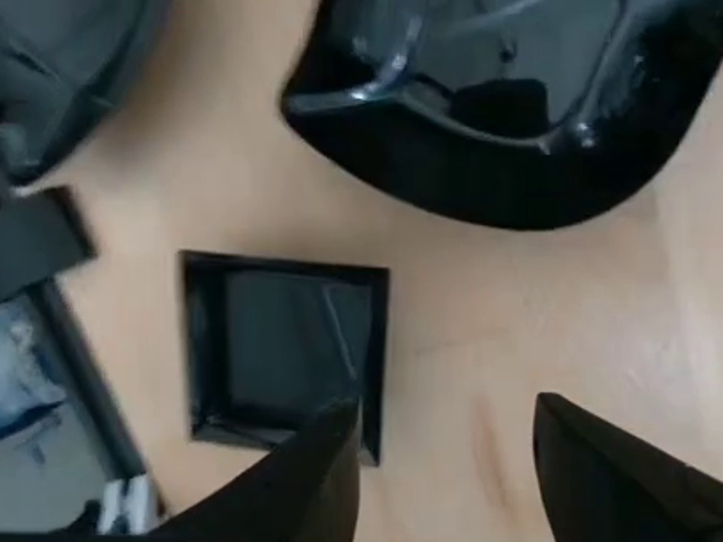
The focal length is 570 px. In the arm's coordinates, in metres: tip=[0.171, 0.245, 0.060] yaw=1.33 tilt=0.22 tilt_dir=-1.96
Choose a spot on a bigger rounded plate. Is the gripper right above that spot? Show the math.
Bigger rounded plate: at (438, 173)
Where the gripper would land: (472, 315)
Offset right in the image ≈ -0.009 m
Offset up in the image ≈ 0.043 m
Image right, in the arm's axes = (cos(yaw), sin(yaw)) = (cos(1.33), sin(1.33)) = (0.238, 0.971)
Image up, in the arm's axes = (-sin(yaw), cos(yaw)) = (-0.971, 0.238)
Move = offset right × image right + offset up × image up = -0.009 × (0.238, 0.971) + 0.043 × (-0.971, 0.238) = (-0.044, 0.001) m
Target = tip + move = (0.171, 0.245) + (-0.044, 0.001) = (0.127, 0.246) m
Distance to move = √((-0.044)² + 0.001²) = 0.044 m
Lined up (within 0.02 m)? 0.044 ≥ 0.02, so no
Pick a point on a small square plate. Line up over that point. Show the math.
Small square plate: at (284, 345)
Where the gripper would land: (472, 315)
Offset right in the image ≈ -0.058 m
Offset up in the image ≈ -0.012 m
Image right, in the arm's axes = (cos(yaw), sin(yaw)) = (cos(1.33), sin(1.33)) = (0.238, 0.971)
Image up, in the arm's axes = (-sin(yaw), cos(yaw)) = (-0.971, 0.238)
Move = offset right × image right + offset up × image up = -0.058 × (0.238, 0.971) + (-0.012) × (-0.971, 0.238) = (-0.002, -0.059) m
Target = tip + move = (0.171, 0.245) + (-0.002, -0.059) = (0.169, 0.186) m
Distance to move = √((-0.002)² + (-0.059)²) = 0.059 m
Already lined up (within 0.02 m)? 0.059 ≥ 0.02, so no
